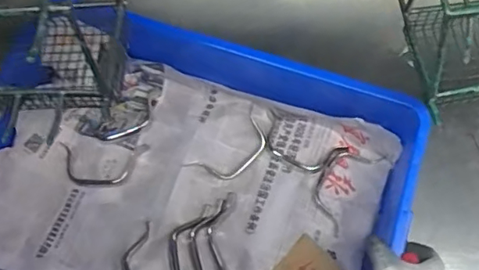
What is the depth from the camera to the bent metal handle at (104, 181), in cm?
74.7
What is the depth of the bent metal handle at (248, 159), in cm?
74.6
